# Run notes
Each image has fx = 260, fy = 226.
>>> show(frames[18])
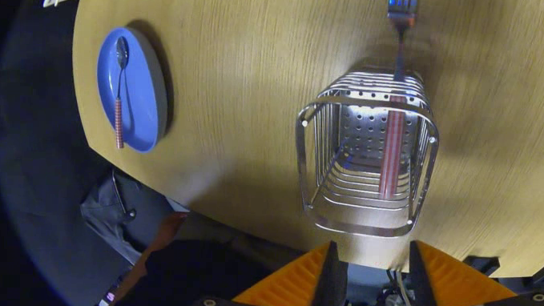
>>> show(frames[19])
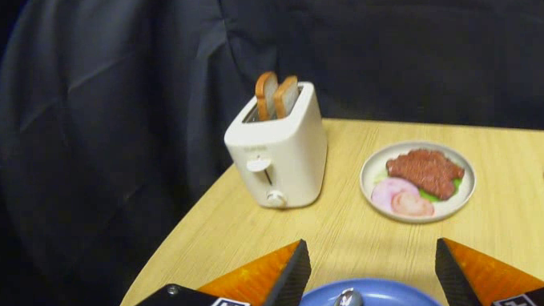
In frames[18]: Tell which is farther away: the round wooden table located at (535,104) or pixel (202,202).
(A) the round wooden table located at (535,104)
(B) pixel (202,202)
(B) pixel (202,202)
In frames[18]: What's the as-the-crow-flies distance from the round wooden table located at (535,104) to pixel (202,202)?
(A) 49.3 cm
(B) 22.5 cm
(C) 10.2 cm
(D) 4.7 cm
(A) 49.3 cm
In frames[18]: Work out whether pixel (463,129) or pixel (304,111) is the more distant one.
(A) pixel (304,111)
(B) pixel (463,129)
(B) pixel (463,129)
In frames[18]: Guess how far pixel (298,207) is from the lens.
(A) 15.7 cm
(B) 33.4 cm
(B) 33.4 cm
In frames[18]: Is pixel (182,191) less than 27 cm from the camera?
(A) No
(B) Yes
(A) No
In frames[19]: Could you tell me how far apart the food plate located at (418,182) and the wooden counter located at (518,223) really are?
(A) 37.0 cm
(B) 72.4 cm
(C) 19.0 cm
(C) 19.0 cm
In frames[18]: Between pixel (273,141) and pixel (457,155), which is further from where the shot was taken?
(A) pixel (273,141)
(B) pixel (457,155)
(A) pixel (273,141)
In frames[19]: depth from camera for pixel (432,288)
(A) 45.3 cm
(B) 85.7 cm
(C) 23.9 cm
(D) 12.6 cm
(C) 23.9 cm
